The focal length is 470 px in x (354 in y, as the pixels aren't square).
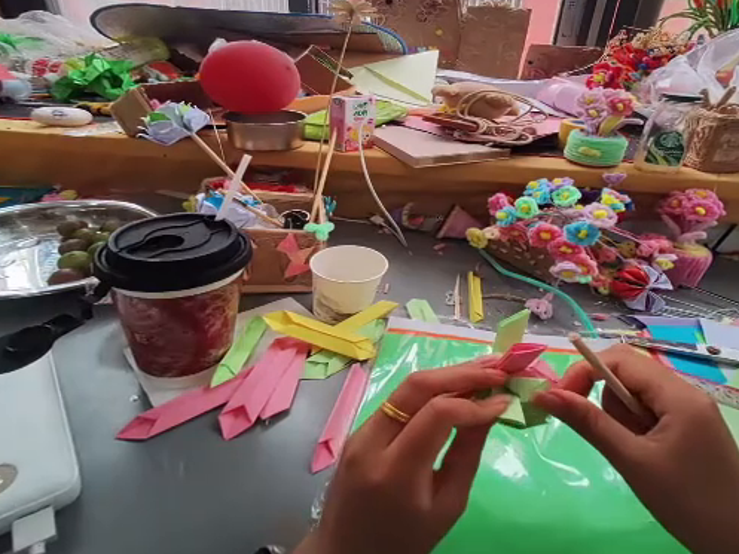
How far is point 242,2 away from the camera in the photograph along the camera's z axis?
102.2cm

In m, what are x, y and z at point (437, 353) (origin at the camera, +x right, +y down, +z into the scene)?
(0.057, 0.080, 0.416)

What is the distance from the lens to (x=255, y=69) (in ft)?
1.678

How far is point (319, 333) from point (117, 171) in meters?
0.460

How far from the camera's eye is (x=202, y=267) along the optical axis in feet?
1.020

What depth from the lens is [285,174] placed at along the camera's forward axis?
60.5 centimetres

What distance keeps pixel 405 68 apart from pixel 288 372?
773mm

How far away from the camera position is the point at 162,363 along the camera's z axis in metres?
0.367

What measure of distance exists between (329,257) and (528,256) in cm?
23.5

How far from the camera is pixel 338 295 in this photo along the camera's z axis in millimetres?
433

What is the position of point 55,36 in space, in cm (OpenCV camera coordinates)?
(-64.0, -64.2, 91.8)

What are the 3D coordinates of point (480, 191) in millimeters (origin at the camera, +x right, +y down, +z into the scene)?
(140, -142, 574)

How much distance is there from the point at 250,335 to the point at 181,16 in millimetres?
841

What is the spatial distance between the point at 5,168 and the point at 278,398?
25.45 inches

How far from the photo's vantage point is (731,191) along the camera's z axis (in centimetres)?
48.4

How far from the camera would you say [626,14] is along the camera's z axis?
80.1 centimetres

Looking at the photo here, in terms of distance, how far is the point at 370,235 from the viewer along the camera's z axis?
24.73 inches
